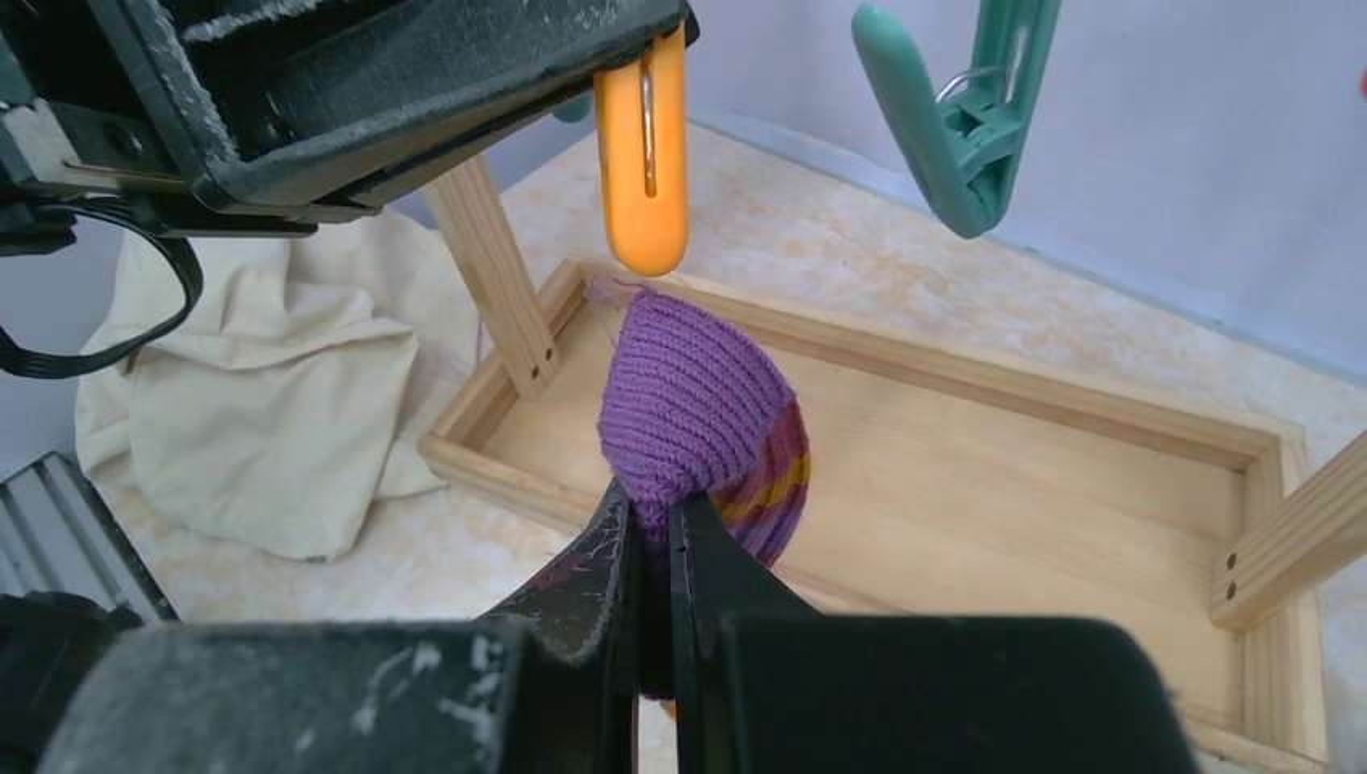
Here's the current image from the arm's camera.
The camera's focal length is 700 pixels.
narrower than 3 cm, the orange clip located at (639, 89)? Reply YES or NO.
YES

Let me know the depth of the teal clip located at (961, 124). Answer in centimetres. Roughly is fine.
About 12 cm

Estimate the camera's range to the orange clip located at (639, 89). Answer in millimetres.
About 125 mm

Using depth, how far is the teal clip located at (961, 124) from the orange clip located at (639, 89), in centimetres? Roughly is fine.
About 6 cm

